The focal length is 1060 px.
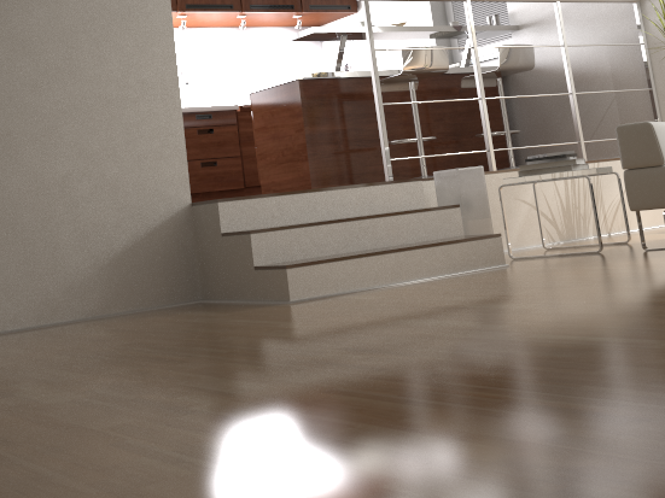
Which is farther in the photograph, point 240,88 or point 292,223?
point 240,88

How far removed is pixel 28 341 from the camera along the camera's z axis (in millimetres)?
4014

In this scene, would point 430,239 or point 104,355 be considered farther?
point 430,239

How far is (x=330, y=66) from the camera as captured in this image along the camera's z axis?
9.84m

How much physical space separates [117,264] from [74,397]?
7.40 feet

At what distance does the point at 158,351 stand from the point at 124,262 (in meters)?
1.59

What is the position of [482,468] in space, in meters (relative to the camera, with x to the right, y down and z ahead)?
(0.20, 0.29, 1.56)

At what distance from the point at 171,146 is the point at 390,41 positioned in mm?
4524

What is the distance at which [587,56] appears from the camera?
7.42 meters

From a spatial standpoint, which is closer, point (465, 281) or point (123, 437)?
point (123, 437)

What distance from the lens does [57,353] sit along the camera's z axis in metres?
3.51

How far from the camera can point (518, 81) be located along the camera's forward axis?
7.97m

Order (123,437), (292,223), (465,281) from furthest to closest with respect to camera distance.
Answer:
(292,223)
(465,281)
(123,437)

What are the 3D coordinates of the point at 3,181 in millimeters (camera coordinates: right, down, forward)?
(-1404, -274, 4472)

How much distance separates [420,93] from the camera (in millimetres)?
7524

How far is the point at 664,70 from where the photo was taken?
6.94 meters

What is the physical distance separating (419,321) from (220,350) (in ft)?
2.01

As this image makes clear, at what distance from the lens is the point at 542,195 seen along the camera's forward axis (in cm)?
634

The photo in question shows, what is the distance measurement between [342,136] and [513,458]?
5.61 meters

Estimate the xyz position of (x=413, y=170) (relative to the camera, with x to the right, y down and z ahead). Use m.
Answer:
(0.56, -0.54, 7.45)

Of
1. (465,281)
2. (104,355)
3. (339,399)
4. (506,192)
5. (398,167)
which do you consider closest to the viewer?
(339,399)

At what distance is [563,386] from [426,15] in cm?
695

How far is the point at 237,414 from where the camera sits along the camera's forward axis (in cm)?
214
